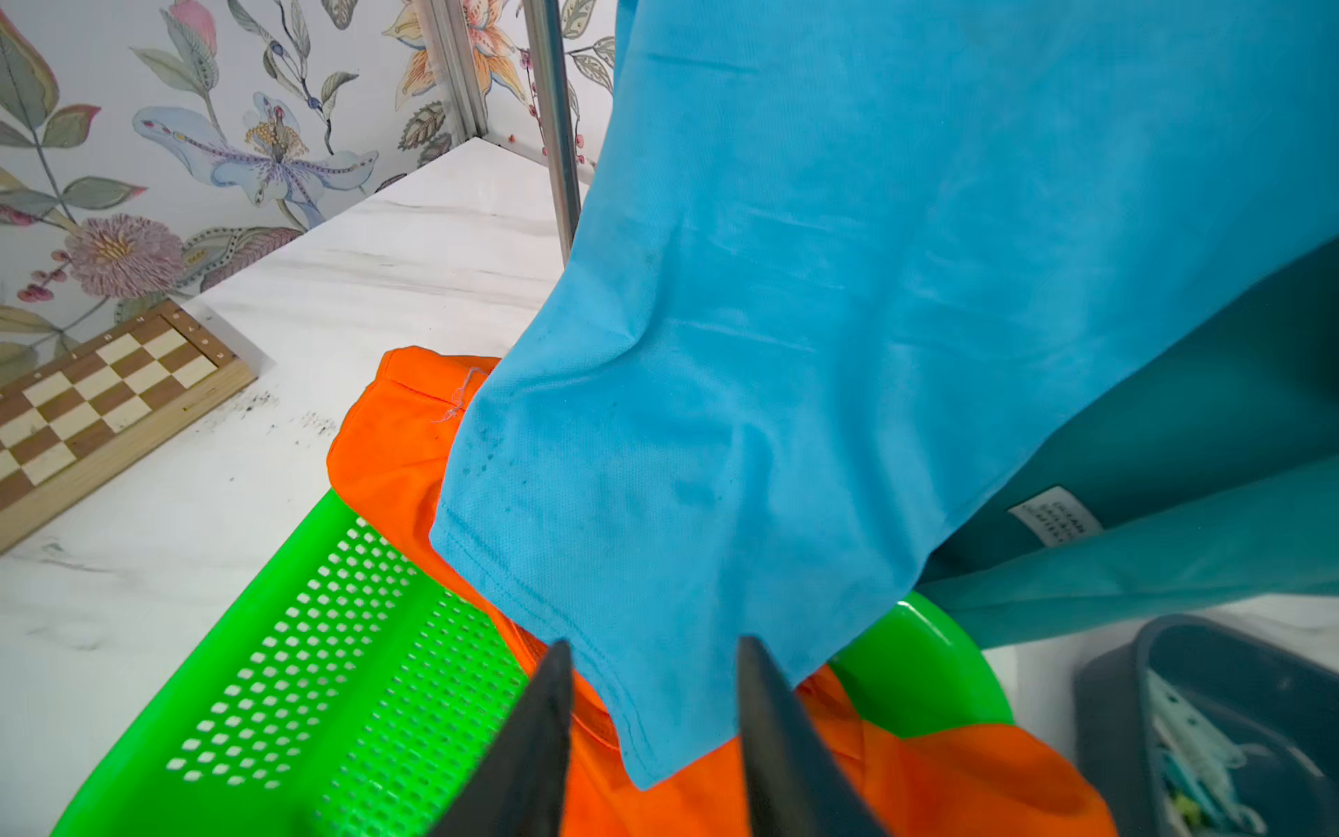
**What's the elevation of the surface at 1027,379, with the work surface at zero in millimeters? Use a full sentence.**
The surface at 1027,379 is 217 mm above the work surface.

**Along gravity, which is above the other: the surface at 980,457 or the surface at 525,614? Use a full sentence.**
The one that's higher is the surface at 980,457.

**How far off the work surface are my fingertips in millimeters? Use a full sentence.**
To bring its tips level with the work surface, the hand must descend 242 mm.

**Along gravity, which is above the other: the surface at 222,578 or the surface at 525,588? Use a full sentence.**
The one that's higher is the surface at 525,588.

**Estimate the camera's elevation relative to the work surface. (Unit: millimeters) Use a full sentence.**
The lens's height over the work surface is 349 mm.

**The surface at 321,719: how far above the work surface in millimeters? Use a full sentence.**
Relative to the work surface, the height of the surface at 321,719 is 19 mm.

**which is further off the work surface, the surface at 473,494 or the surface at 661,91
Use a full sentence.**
The one that's higher is the surface at 661,91.

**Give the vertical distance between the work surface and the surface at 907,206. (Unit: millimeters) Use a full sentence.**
Relative to the work surface, the height of the surface at 907,206 is 250 mm.

